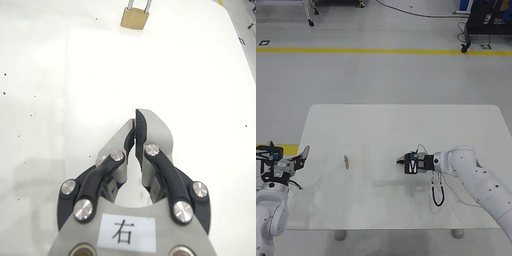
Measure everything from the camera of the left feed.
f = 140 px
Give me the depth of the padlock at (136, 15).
about 21.9 centimeters
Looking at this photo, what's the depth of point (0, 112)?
about 15.2 centimeters
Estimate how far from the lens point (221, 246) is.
about 19.3 centimeters
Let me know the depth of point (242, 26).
about 194.0 centimeters
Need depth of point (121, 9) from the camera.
about 24.6 centimeters
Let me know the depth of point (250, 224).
about 21.8 centimeters
